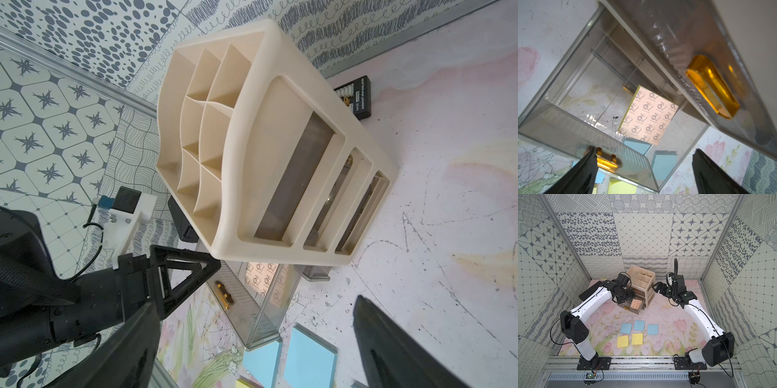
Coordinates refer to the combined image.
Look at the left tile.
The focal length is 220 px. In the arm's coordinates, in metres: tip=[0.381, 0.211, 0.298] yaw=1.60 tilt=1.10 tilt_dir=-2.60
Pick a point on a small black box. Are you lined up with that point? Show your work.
Small black box: pixel (356, 97)
Spot straight below the gripper: (407, 303)
Error right in the picture: about 0.003 m
Error up in the picture: about 0.302 m
Picture right, in the arm's axes = (cos(yaw), sin(yaw)) = (cos(1.60), sin(1.60)) = (-0.029, 1.000)
Picture up, in the arm's axes = (-sin(yaw), cos(yaw)) = (-1.000, -0.029)
Move = error right * picture right + error up * picture up = 0.003 * (-0.029, 1.000) + 0.302 * (-1.000, -0.029) = (-0.302, -0.006) m
Goal = tip + move = (0.381, 0.211) + (-0.302, -0.006) = (0.079, 0.205) m
Length of the move = sqrt((-0.302)^2 + (-0.006)^2) = 0.302 m
Lined up (within 0.02 m)? 0.302 >= 0.02, so no
